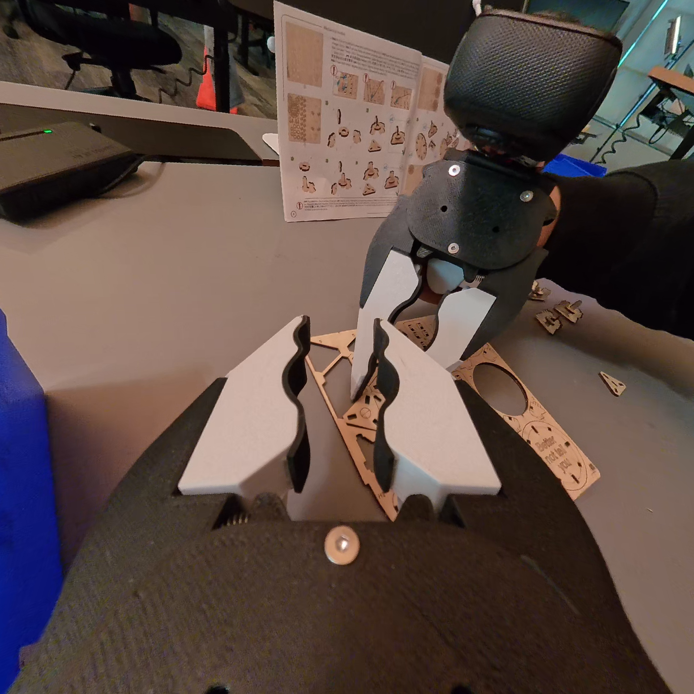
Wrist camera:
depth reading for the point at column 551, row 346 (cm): 32.8
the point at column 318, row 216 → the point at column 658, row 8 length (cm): 793.7
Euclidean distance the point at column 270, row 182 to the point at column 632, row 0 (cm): 793.9
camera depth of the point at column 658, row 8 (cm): 438.5
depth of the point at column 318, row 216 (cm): 34.7
